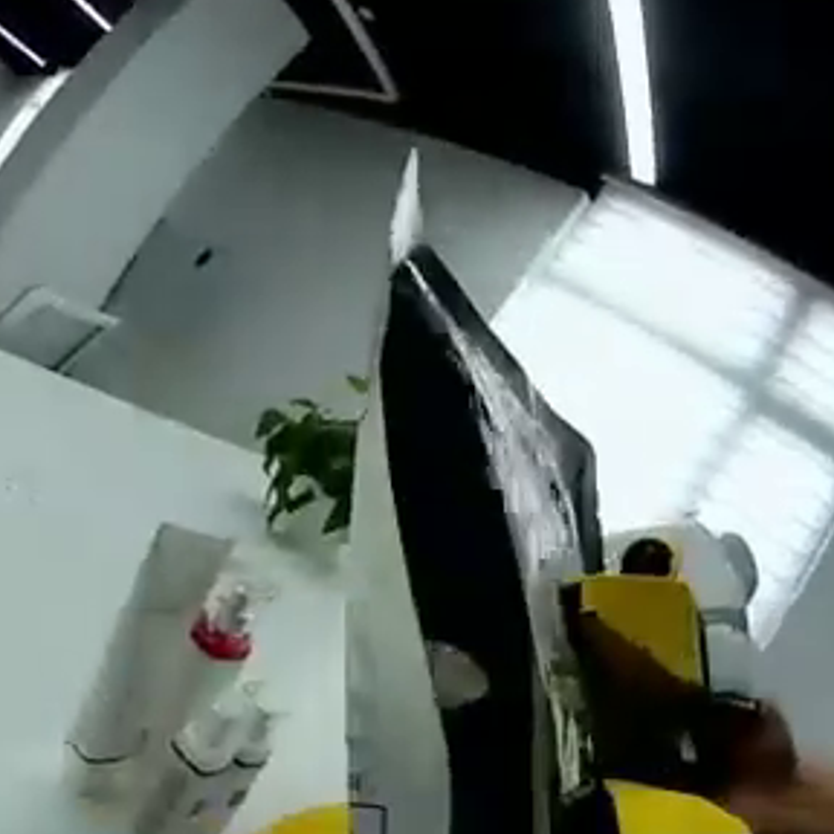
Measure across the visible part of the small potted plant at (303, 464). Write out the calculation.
Actual span ~ 26.4 cm
Edge pixels: (298, 542), (308, 400)
Span in pixels = sqrt((308 - 298)**2 + (542 - 400)**2) = 142 px
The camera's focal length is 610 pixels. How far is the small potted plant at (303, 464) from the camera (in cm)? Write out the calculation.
Depth = focal length * actual span / span in pixels = 610 * 26.4 / 142 = 113.4 cm
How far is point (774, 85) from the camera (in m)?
1.748
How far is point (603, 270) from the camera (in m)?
2.698
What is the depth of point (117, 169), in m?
2.188
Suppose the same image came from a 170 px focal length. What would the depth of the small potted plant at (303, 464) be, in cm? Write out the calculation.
Depth = focal length * actual span / span in pixels = 170 * 26.4 / 142 = 31.6 cm
